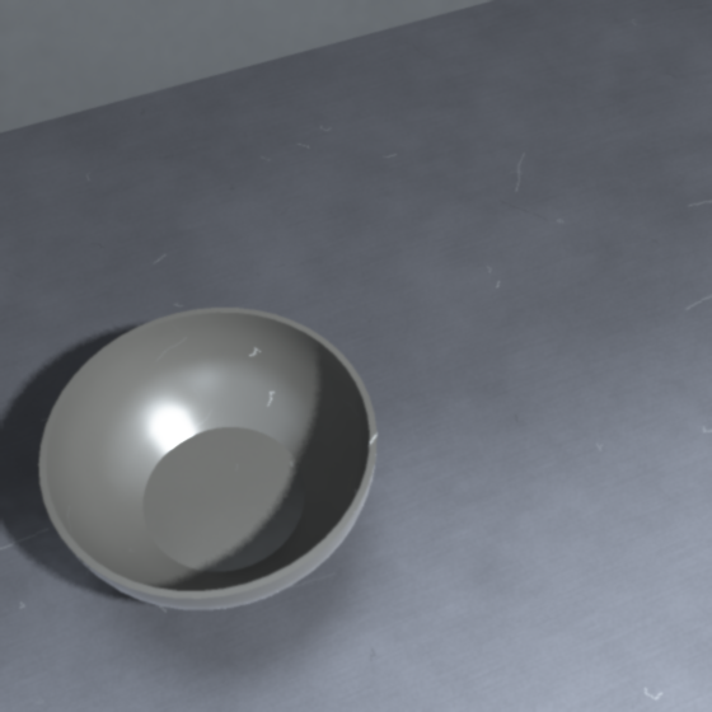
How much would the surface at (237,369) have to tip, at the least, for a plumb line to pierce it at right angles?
53°

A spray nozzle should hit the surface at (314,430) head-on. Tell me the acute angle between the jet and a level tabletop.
45°

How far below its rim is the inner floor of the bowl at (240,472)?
3.1 cm

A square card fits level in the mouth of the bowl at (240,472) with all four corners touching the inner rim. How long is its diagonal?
8.2 cm

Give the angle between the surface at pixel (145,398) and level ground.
53°

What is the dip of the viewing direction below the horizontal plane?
54°

